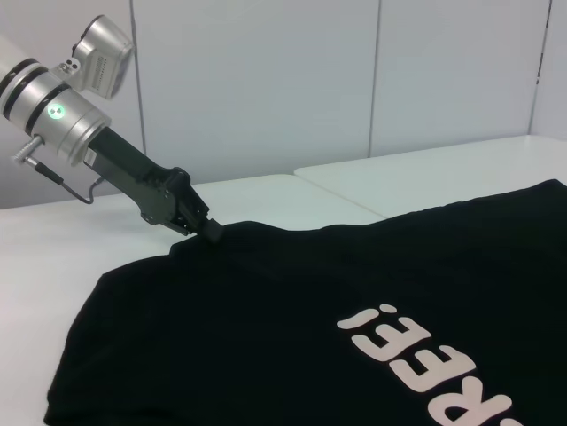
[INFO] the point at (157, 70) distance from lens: 78.4 cm
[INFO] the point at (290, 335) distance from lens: 40.4 cm
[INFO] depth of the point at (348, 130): 94.8 cm
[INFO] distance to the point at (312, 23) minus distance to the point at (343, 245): 28.8 cm
